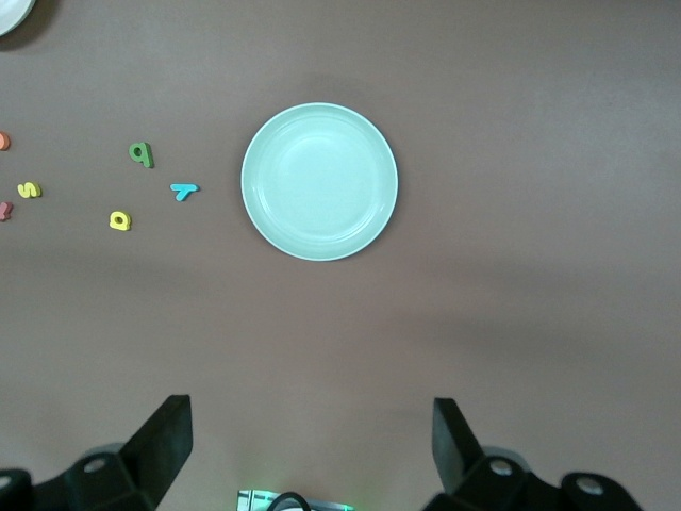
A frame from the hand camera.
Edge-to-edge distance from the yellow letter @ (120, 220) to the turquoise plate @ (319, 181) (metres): 0.168
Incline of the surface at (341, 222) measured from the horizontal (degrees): 2
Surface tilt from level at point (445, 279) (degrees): 0
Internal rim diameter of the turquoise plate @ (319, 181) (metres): 0.188
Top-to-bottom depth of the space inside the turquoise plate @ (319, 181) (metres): 0.018
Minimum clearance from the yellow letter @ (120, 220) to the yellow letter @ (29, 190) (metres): 0.097
